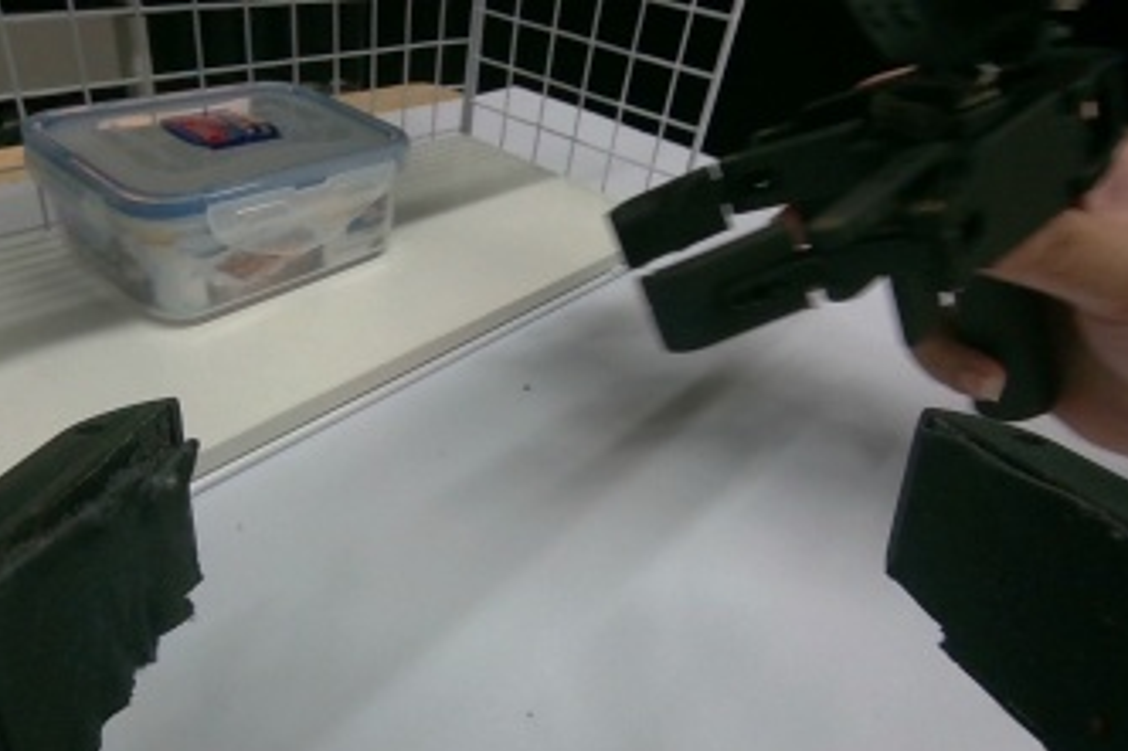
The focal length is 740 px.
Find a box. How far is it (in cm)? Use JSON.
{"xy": [215, 195], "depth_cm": 23.8}
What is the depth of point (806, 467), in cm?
27.1
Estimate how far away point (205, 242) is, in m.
0.246
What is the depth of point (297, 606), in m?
0.196
